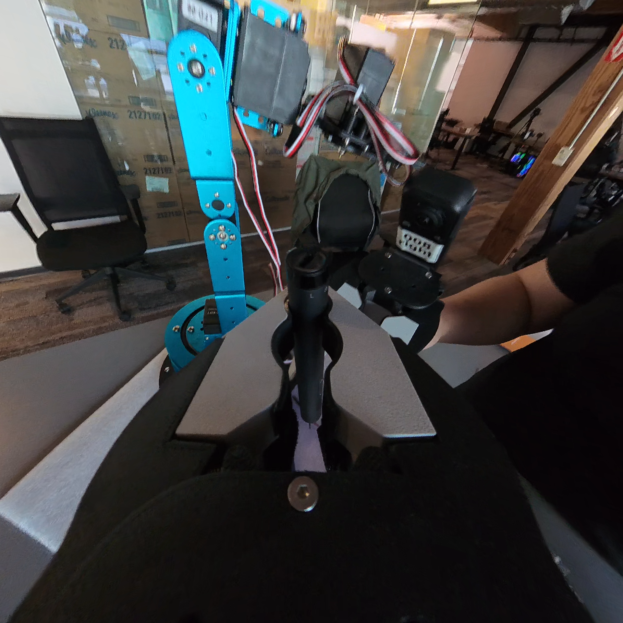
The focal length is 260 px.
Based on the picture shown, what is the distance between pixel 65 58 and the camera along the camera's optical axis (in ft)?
4.683

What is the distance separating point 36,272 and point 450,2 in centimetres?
428.4

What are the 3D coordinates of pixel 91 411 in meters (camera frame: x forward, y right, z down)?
(0.280, -0.235, 0.107)

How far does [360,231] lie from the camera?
5.616 ft

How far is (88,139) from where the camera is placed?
156.5cm

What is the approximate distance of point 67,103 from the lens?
150.9cm

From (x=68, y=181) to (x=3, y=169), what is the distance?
32.6 cm

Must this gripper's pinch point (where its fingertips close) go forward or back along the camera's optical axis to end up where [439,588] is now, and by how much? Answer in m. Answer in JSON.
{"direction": "back", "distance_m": 0.113}

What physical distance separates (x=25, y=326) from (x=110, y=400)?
197.6 cm

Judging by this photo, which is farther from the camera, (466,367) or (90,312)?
(90,312)

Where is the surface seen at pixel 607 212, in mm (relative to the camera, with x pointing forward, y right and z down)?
(3196, 3617, -1208)

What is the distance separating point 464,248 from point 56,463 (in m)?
3.716

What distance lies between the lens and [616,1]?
163.60 inches

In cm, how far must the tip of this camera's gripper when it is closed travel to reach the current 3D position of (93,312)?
213.0

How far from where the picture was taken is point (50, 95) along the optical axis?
145.8cm

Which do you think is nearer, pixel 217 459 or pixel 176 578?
pixel 176 578

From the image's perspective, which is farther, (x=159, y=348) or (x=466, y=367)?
(x=466, y=367)

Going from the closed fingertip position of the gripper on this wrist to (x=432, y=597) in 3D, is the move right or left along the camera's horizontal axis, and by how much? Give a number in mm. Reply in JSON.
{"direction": "right", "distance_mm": 18}

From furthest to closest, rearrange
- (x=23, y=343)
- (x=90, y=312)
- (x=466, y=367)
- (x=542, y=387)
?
(x=90, y=312) → (x=23, y=343) → (x=466, y=367) → (x=542, y=387)

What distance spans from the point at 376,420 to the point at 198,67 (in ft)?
0.571

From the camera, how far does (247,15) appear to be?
0.431 ft

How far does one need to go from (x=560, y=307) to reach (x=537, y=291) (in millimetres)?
31

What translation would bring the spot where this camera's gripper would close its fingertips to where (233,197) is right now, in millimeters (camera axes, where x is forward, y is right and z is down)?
(26, -52, -63)

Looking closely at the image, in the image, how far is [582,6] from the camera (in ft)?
11.150

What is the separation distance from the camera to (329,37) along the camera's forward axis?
2086 mm

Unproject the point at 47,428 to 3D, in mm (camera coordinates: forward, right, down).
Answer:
(262, -265, 118)

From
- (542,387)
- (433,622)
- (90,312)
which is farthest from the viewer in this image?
(90,312)
